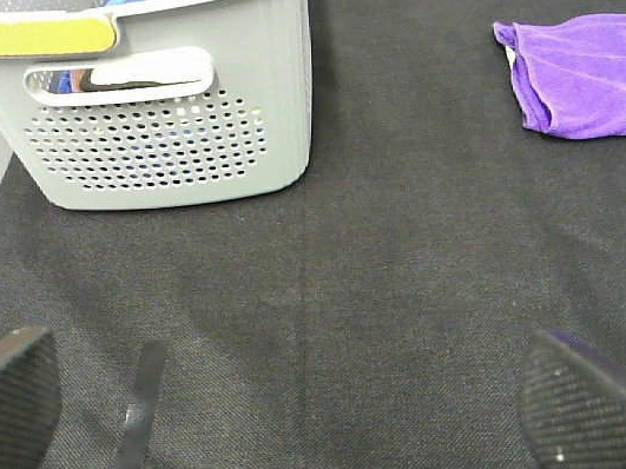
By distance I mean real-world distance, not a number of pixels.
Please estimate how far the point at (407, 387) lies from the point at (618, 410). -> Roughly 0.263 metres.
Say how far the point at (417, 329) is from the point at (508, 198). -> Roughly 0.133 metres.
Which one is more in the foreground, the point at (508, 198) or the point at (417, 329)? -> The point at (417, 329).
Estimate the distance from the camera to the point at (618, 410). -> Roughly 0.097 metres.
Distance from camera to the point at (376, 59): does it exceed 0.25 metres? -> Yes.
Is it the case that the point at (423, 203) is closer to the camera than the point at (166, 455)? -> No.
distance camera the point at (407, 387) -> Roughly 0.352 metres.
